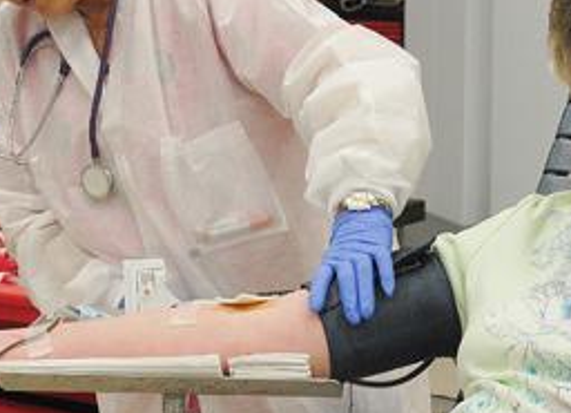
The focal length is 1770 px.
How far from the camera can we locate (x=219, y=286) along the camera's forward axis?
7.15ft

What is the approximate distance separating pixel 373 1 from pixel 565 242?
13.6ft

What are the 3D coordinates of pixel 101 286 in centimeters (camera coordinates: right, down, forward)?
(-23, 10, 217)

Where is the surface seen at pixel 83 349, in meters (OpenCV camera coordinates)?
(-0.20, 0.14, 1.75)

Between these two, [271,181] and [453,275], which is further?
[271,181]

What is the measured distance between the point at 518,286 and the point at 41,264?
78 centimetres

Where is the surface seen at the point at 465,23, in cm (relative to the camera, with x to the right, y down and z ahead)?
(58, -59, 569)

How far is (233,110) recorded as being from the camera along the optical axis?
2132mm

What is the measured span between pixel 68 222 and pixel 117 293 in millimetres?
125

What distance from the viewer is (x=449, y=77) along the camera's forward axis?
18.9 ft

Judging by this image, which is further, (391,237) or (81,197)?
(81,197)

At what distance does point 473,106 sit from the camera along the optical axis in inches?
227

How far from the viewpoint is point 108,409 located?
2342 millimetres

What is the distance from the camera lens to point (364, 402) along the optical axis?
2221 millimetres

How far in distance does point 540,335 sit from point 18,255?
0.86 meters

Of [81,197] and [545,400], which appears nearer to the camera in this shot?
[545,400]

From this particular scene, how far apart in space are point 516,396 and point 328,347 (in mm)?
204

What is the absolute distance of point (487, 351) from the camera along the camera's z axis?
168 cm

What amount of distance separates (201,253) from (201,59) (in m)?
0.24

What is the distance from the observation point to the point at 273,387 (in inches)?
66.3

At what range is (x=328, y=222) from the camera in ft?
7.18
